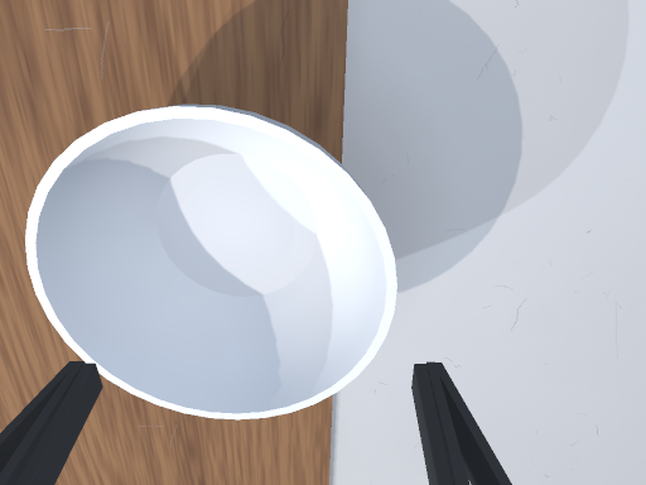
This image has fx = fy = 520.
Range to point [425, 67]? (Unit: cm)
16.1
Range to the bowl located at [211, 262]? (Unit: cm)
19.4
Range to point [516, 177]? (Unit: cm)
17.8
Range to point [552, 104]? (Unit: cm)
16.5
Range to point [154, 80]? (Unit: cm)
16.6
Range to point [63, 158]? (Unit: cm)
13.6
